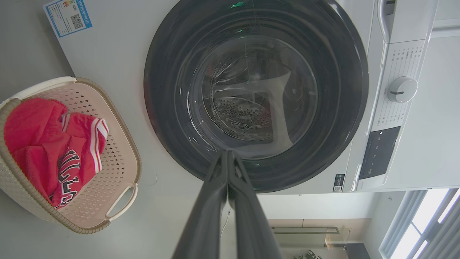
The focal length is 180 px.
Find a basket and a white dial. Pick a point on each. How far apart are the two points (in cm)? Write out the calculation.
Basket: pixel (83, 216), depth ≈ 37.1 cm
White dial: pixel (403, 88), depth ≈ 34.4 cm
Offset in the image plane ≈ 73.2 cm
Depth offset = 37.1 − 34.4 = 2.7 cm
Distance = √(offset in the image plane² + depth offset²) = √(73.2² + 2.7²) = 73.2 cm
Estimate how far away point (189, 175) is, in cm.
50.9
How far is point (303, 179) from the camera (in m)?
0.43
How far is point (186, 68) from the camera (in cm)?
36.9
